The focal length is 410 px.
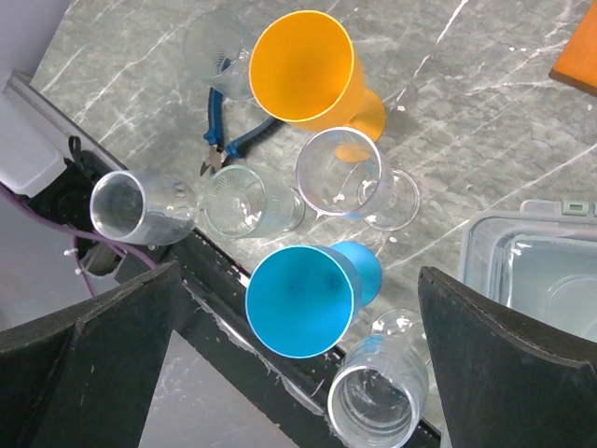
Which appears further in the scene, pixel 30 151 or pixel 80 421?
pixel 30 151

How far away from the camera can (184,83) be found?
536 mm

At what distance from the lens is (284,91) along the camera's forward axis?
345 mm

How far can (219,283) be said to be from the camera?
0.511m

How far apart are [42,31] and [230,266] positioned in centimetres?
48.5

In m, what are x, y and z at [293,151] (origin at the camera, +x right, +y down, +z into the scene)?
(-0.006, -0.085, 0.479)

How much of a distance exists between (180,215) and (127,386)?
0.904 feet

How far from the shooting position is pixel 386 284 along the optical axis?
438 mm

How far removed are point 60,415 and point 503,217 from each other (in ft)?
0.965

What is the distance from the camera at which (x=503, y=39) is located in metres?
0.401

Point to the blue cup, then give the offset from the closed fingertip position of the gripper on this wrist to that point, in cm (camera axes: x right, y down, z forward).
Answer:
(284,313), offset (-1.2, 5.7, 19.3)

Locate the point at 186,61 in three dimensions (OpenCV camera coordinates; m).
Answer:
(-0.140, -0.203, 0.506)

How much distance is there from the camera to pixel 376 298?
1.449 ft

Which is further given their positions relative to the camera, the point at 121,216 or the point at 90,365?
the point at 121,216

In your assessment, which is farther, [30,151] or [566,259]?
[30,151]

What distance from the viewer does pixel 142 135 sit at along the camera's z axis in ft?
1.832

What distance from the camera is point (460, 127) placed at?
41.4cm

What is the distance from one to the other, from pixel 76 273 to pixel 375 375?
0.474m
